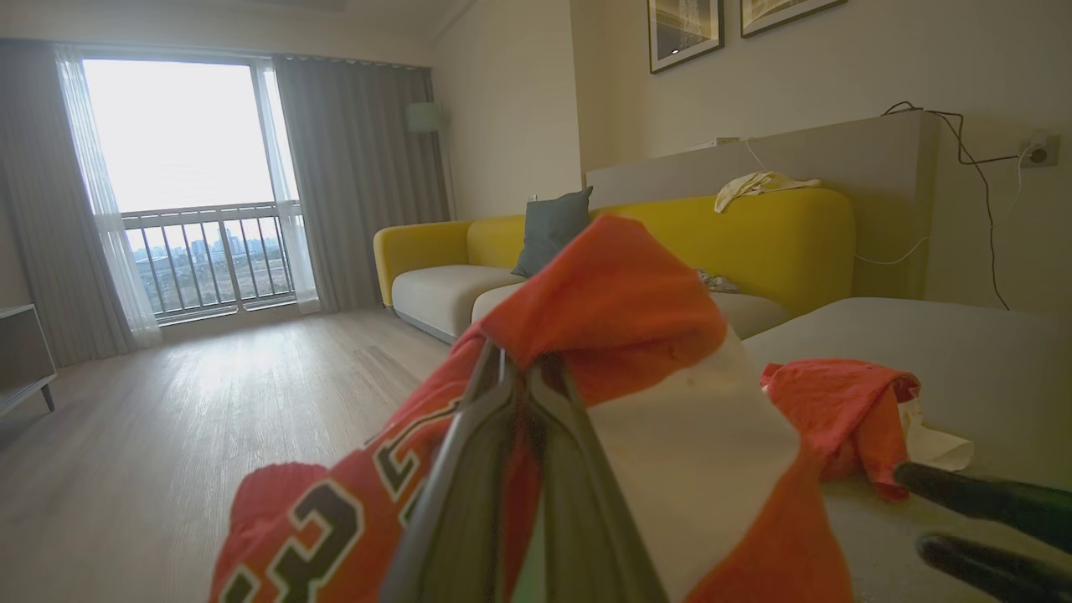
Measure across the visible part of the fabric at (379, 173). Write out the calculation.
Physical size ≈ 117.4 cm
Edge pixels: (297, 186), (440, 165)
Size in the image = √((440 - 297)² + (186 - 165)²) = 145 px
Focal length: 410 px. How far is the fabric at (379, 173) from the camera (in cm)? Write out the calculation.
Depth = focal length · physical size / size in the image = 410 · 117.4 / 145 = 332.0 cm
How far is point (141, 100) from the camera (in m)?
2.559
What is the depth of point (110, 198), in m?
2.501
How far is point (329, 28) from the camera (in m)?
2.985
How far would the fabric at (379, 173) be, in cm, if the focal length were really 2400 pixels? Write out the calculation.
Depth = focal length · physical size / size in the image = 2400 · 117.4 / 145 = 1943.2 cm
